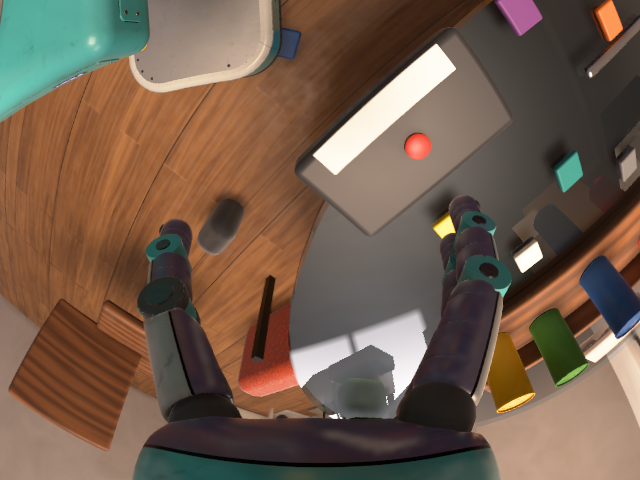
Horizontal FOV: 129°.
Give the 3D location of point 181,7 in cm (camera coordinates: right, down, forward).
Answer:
(-35.8, -60.2, 49.7)

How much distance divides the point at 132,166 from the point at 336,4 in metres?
1.019

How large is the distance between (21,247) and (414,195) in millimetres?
2557

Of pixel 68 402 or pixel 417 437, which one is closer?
pixel 417 437

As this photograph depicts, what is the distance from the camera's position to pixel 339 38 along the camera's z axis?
76.3cm

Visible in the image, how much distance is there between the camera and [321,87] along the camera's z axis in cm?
86.6

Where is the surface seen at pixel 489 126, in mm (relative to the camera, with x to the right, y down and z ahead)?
(141, -94, 194)

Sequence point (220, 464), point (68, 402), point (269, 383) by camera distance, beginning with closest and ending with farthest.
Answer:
point (220, 464)
point (68, 402)
point (269, 383)

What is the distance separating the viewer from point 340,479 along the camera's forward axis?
28 millimetres

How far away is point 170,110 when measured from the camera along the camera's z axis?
2.913 ft

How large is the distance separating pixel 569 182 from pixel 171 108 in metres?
1.148

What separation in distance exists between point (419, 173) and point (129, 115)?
115.7 cm

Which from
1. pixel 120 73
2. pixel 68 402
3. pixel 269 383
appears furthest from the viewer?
pixel 269 383

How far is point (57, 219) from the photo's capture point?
3.792 feet

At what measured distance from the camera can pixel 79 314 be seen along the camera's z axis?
841 millimetres

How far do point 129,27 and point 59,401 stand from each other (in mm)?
1157

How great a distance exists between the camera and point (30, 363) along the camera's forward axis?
1.848ft

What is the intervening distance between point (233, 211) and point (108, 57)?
90.7cm

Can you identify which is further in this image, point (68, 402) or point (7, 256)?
point (7, 256)

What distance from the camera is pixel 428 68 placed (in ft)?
0.558

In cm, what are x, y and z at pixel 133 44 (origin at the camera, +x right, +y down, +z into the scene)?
(-14.5, -15.2, 15.0)

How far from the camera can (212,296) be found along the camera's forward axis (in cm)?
147.4
